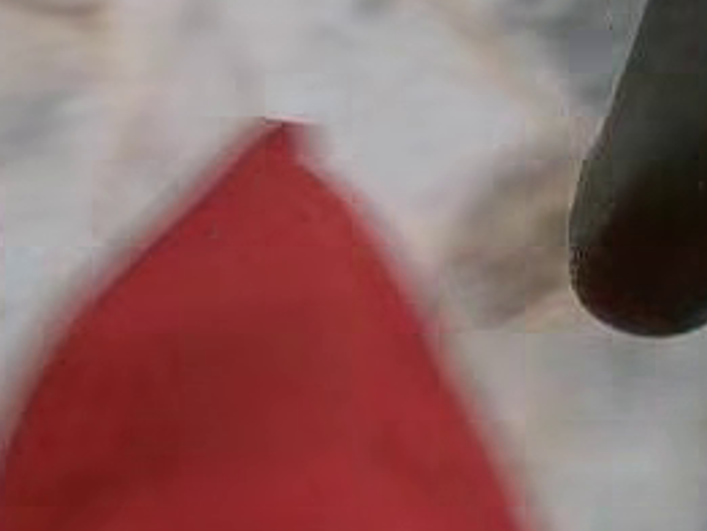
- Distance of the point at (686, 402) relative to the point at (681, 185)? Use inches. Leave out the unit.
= 30.5
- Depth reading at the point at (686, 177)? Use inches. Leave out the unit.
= 3.4
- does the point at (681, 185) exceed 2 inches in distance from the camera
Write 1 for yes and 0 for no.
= 1
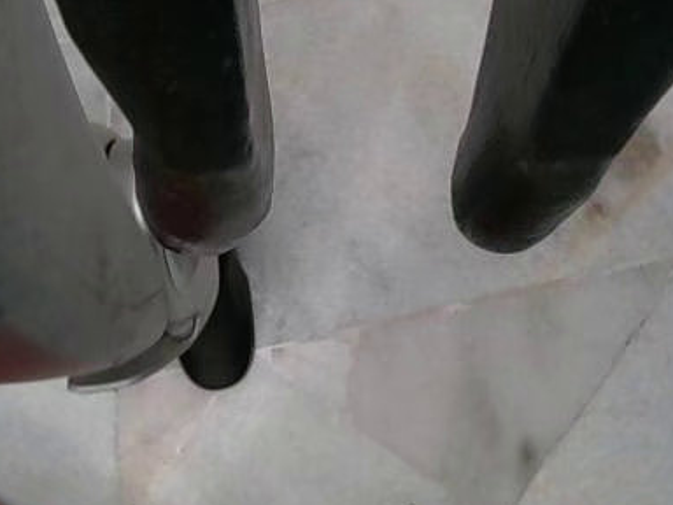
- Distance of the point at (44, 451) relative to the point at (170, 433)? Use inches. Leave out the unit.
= 4.2
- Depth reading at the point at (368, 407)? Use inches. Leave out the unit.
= 24.0
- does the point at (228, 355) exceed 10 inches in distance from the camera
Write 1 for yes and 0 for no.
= 1
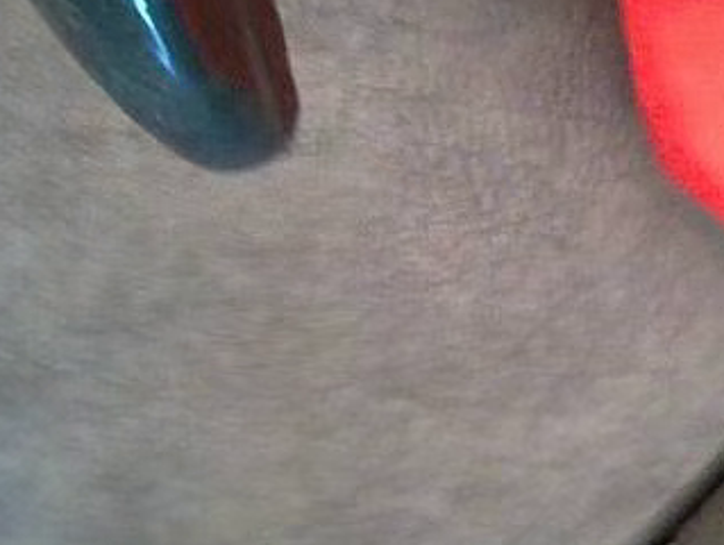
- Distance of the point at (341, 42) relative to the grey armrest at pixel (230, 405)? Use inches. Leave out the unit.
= 4.3
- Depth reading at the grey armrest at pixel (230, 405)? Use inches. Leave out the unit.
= 10.8
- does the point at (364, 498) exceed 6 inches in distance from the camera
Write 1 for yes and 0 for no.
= 1
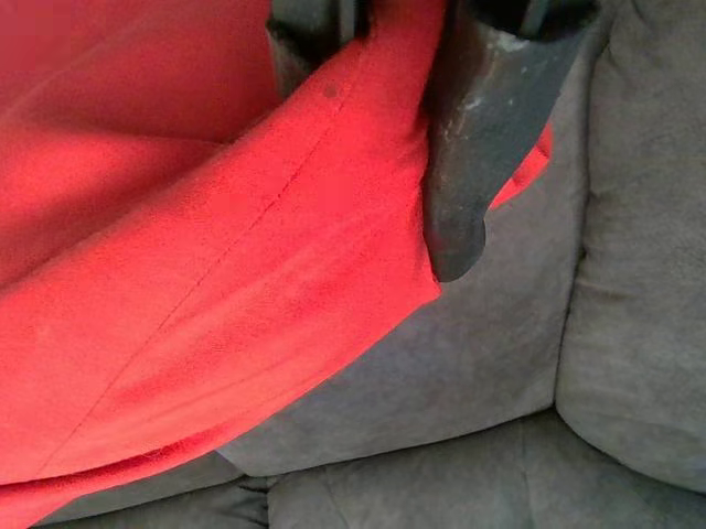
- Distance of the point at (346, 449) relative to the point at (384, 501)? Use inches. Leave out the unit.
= 3.5
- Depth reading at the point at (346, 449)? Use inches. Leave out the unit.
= 23.7
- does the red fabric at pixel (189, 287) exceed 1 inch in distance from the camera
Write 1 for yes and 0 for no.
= 1
